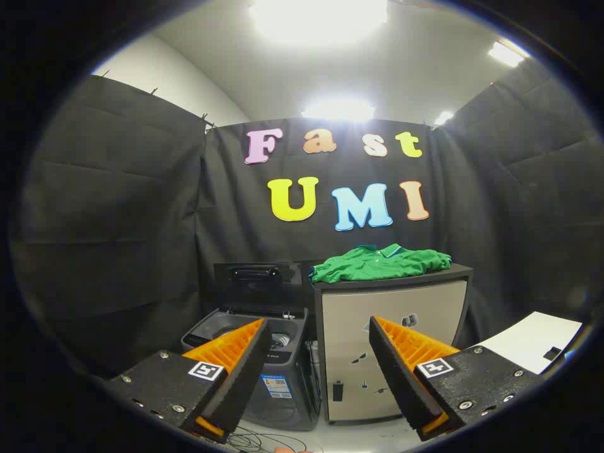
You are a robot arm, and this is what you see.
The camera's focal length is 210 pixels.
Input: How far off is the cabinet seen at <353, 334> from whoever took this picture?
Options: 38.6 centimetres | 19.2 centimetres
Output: 38.6 centimetres
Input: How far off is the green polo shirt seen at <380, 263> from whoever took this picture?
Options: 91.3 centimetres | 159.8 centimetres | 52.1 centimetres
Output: 52.1 centimetres
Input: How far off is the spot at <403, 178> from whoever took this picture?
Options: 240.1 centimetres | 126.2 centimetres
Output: 126.2 centimetres
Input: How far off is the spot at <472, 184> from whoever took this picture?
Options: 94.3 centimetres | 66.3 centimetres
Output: 94.3 centimetres
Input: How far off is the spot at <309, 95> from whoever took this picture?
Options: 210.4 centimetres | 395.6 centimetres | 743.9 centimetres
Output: 210.4 centimetres
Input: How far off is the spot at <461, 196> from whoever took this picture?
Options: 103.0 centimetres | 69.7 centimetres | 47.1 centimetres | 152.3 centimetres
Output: 103.0 centimetres
